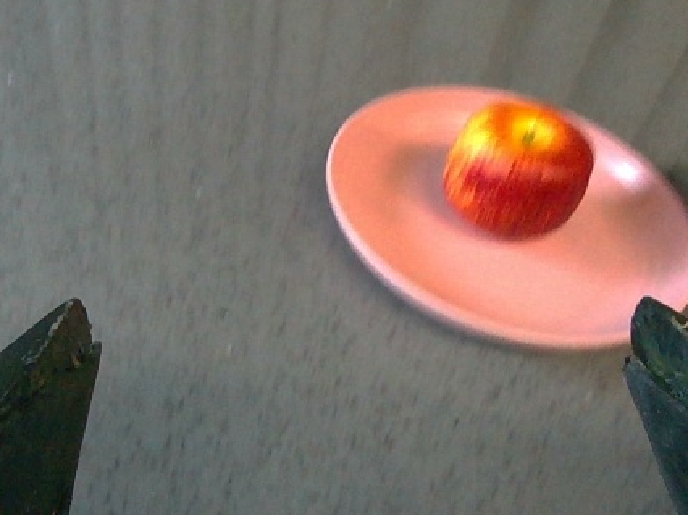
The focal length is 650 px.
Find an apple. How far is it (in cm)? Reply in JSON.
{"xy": [519, 168], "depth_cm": 30.3}
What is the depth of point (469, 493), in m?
0.243
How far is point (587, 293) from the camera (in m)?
0.322
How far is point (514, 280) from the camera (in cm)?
32.6
